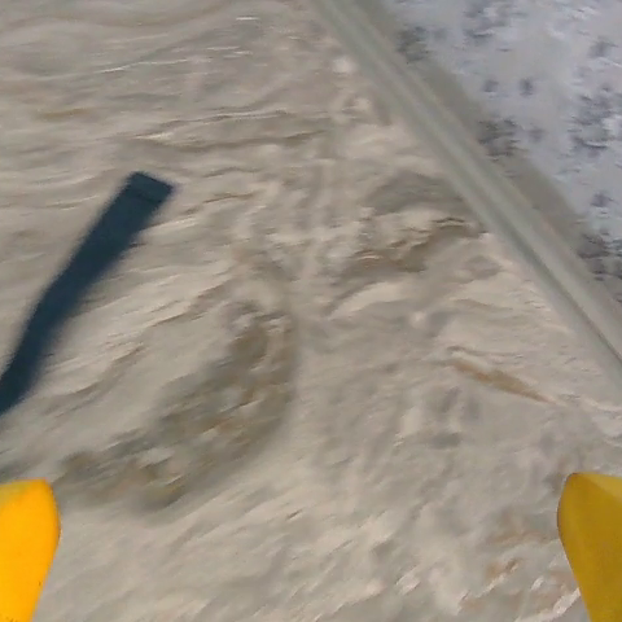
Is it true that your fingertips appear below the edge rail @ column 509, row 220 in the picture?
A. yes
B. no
A
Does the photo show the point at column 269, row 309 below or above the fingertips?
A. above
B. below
A
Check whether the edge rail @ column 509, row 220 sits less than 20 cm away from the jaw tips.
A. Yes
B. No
B
